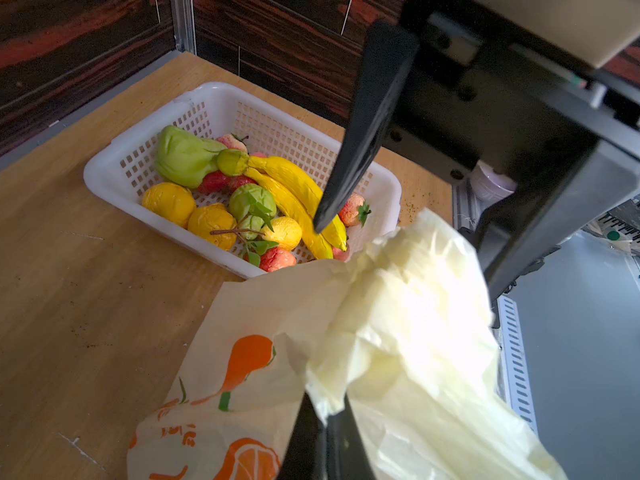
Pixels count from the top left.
point (543, 333) camera range: 482 mm
measured depth of point (385, 205): 410 mm
point (305, 130) distance from lens: 435 mm
farther of point (615, 394) and point (479, 332): point (615, 394)
